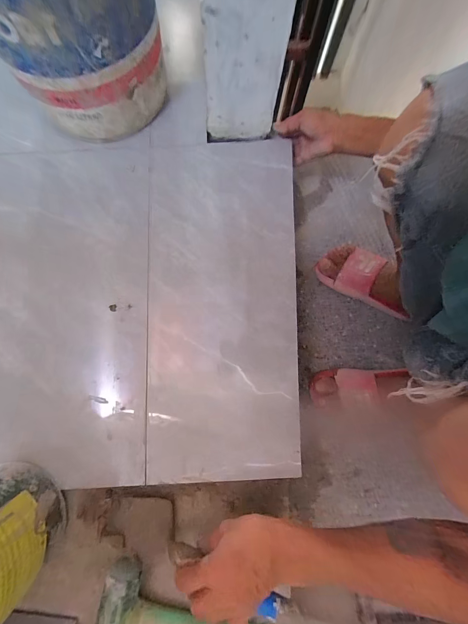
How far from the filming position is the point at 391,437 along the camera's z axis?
54.3cm

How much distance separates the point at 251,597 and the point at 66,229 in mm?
589

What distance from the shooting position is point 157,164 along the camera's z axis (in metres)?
0.505

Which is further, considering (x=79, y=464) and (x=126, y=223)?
(x=126, y=223)

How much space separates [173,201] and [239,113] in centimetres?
19.8

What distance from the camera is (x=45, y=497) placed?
0.364m

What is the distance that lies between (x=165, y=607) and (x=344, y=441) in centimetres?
38.3

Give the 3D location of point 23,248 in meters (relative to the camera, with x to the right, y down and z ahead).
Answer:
(-0.378, -0.116, 0.457)

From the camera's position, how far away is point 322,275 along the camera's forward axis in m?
0.578

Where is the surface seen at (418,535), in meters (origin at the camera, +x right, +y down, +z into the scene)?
(0.186, 0.225, 0.285)

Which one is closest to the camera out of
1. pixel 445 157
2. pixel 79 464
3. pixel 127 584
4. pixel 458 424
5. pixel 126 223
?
pixel 458 424

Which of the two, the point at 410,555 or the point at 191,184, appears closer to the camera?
the point at 410,555

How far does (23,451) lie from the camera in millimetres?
401

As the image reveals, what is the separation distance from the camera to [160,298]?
1.492ft

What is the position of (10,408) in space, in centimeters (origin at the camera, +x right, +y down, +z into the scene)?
(-35.9, 15.3, 41.5)

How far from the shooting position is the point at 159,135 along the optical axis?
0.506 meters

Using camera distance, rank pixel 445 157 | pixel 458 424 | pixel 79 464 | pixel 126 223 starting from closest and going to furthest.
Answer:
pixel 458 424 → pixel 445 157 → pixel 79 464 → pixel 126 223

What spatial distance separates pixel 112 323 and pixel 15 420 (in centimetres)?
21.0

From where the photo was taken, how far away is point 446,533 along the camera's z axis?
0.280 m

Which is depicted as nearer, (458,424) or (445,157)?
(458,424)

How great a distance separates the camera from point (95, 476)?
0.399m

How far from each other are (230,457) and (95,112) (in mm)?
614

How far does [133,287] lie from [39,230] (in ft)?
0.695
